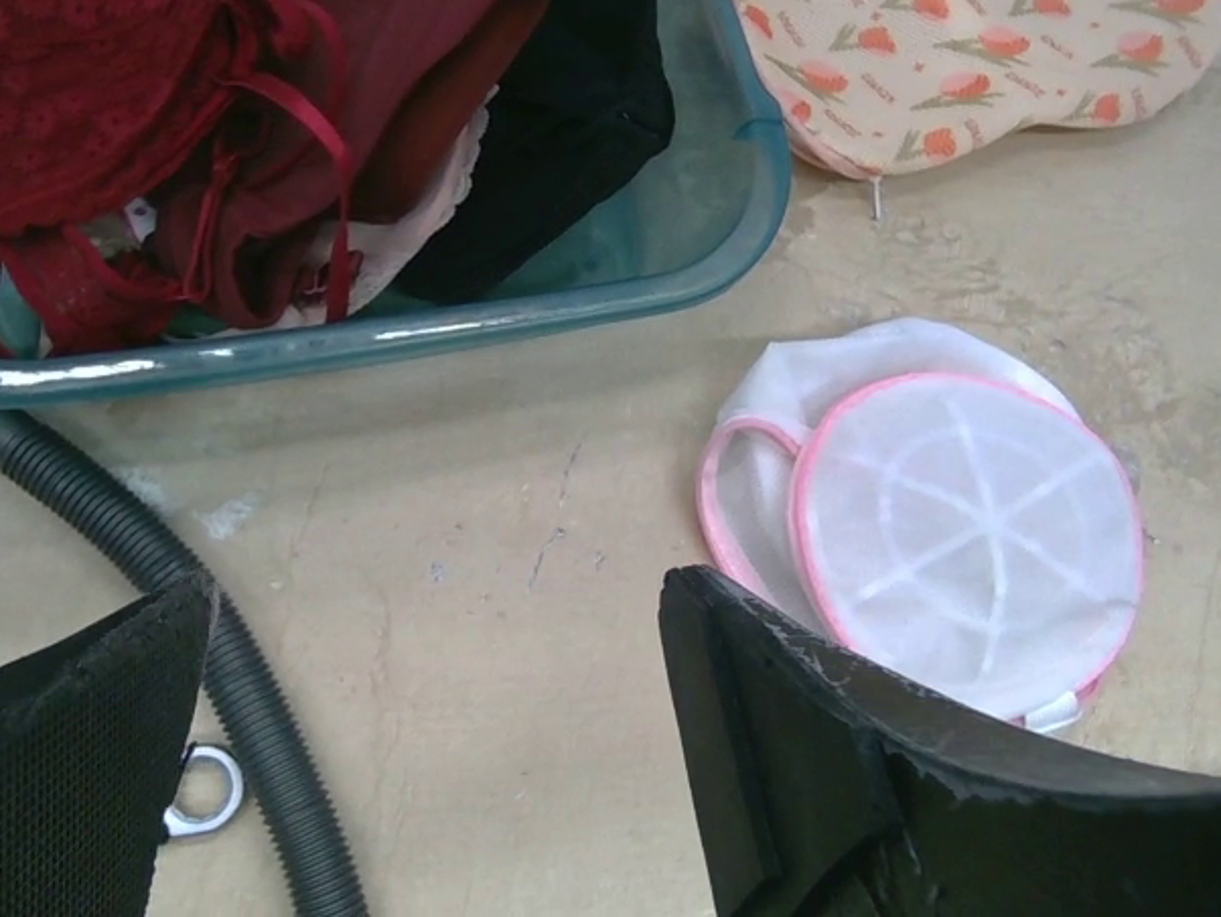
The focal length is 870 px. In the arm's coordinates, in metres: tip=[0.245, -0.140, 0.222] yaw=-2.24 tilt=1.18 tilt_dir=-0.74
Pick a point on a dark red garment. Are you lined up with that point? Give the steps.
Dark red garment: at (437, 5)
Spot straight below the gripper: (384, 678)
Gap right in the picture ≈ 0.001 m
Gap up in the picture ≈ 0.214 m
Picture right, in the arm's axes = (cos(yaw), sin(yaw)) = (cos(-2.24), sin(-2.24)) = (-0.620, -0.784)
Picture up, in the arm's axes = (-sin(yaw), cos(yaw)) = (0.784, -0.620)
Move = gap right · picture right + gap up · picture up = 0.001 · (-0.620, -0.784) + 0.214 · (0.784, -0.620) = (0.167, -0.133) m
Goal = tip + move = (0.245, -0.140) + (0.167, -0.133) = (0.412, -0.273) m
Distance to move = √(0.167² + (-0.133)²) = 0.213 m
Lined up (within 0.02 m)? 0.213 ≥ 0.02, so no
